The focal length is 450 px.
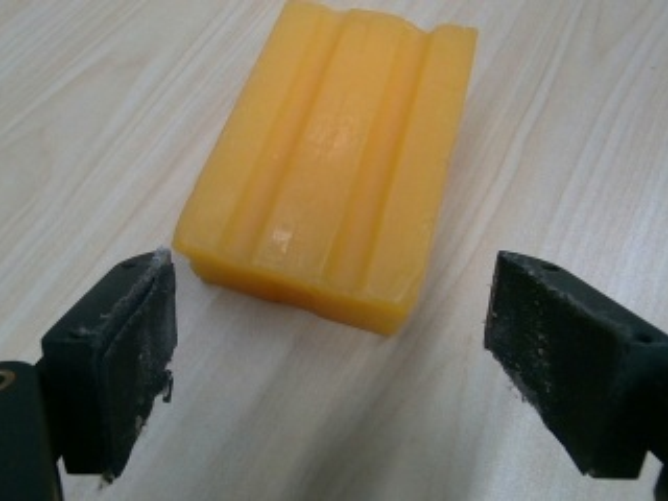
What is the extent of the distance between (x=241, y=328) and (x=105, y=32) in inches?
6.34

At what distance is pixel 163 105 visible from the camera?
0.185 meters

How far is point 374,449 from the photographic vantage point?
0.437 feet

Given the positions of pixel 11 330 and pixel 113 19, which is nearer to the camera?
pixel 11 330

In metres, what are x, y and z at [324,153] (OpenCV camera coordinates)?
(-0.003, -0.029, 0.138)

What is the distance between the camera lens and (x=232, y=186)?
13.2cm

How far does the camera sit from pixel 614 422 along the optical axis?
0.072 m

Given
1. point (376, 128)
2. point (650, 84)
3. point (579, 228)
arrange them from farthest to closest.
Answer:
point (650, 84) > point (579, 228) > point (376, 128)

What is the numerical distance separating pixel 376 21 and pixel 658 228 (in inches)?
4.71

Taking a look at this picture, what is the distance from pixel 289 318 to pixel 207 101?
101 mm

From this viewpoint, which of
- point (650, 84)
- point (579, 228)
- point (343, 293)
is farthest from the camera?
point (650, 84)

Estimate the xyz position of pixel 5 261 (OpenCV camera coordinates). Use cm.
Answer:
(-12.1, 0.4, 15.6)

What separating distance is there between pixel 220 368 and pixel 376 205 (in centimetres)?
7.1

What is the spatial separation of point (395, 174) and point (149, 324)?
0.084 m

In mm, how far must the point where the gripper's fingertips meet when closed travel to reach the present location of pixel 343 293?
9

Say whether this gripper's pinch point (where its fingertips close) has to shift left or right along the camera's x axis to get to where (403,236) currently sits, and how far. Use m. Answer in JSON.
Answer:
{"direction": "right", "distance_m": 0.020}

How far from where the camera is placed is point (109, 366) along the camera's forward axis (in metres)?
0.064

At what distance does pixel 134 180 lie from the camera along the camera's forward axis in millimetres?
170

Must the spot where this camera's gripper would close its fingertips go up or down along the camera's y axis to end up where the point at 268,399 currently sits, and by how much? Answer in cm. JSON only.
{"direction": "down", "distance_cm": 3.8}

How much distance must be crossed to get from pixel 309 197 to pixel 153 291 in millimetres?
62

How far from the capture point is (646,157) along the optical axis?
175mm

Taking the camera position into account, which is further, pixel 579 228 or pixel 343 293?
pixel 579 228

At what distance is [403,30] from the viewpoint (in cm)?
16.0

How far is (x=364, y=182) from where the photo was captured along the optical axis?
13.4cm

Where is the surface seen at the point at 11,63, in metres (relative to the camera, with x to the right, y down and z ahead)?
(-0.150, -0.087, 0.196)

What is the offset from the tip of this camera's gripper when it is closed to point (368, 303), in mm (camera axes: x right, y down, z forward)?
(10, 6, 7)

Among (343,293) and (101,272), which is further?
(101,272)
